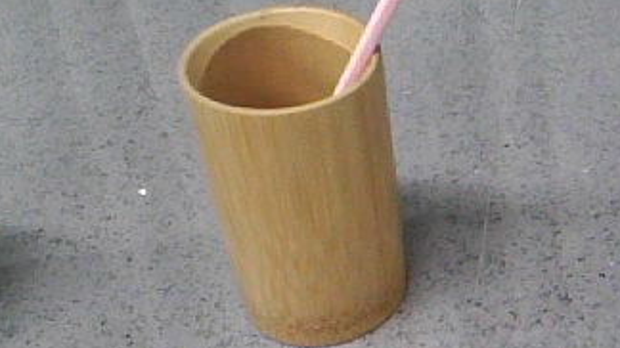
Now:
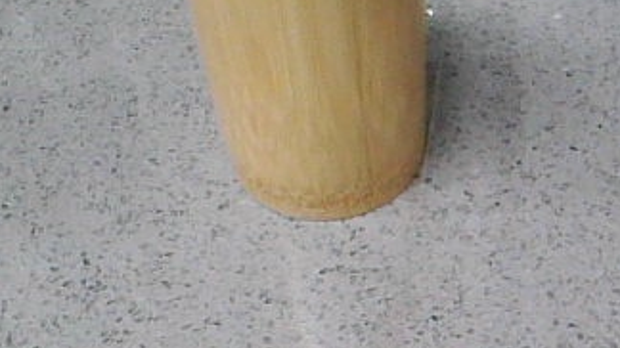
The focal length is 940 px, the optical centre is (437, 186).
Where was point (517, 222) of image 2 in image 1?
[555, 336]
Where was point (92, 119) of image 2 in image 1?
[199, 265]
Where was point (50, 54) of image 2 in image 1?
[164, 216]
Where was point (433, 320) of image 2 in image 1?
out of view
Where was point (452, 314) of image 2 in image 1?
out of view
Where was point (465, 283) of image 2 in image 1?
out of view
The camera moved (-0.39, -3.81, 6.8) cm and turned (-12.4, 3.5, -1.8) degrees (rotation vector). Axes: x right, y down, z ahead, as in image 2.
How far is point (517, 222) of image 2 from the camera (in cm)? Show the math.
Same point in image 1: (555, 336)
Lens distortion: small
Without the rotation = (555, 336) rotated by (12.4, -3.5, 1.8) degrees = (494, 134)
Shift in y = 134 - 222 = -88 px
Pixels from centre = 134 - 186 = -52 px
Depth = (focal length * move down - pixels from centre * move ahead) / shift = (940 * (-3.81) - (-52) * 6.8) / (-88) = (-3581.4 - (-353.6)) / (-88) = -3227.8 / (-88) = 36.7 cm
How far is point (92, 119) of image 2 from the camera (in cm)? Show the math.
Same point in image 1: (199, 265)
Lens distortion: small
Without the rotation = (199, 265) rotated by (12.4, -3.5, 1.8) degrees = (136, 52)
Shift in y = 52 - 119 = -67 px
Pixels from centre = 52 - 186 = -134 px
Depth = (focal length * move down - pixels from centre * move ahead) / shift = (940 * (-3.81) - (-134) * 6.8) / (-67) = (-3581.4 - (-911.2)) / (-67) = -2670.2 / (-67) = 39.9 cm
